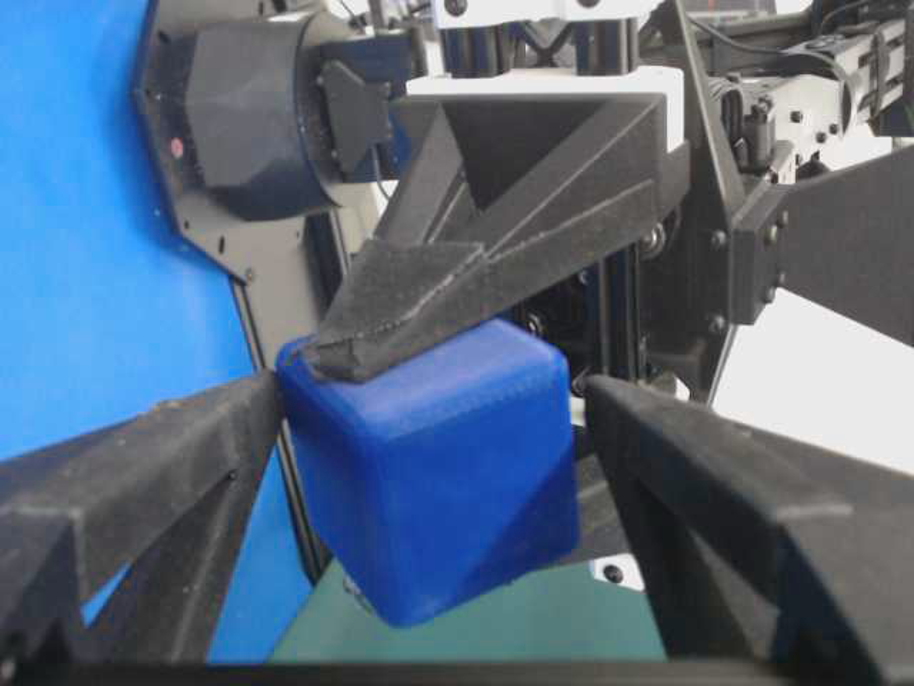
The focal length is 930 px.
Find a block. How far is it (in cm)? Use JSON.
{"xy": [436, 465], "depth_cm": 13.7}
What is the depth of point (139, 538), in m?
0.101
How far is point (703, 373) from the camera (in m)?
0.233
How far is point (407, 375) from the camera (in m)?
0.144
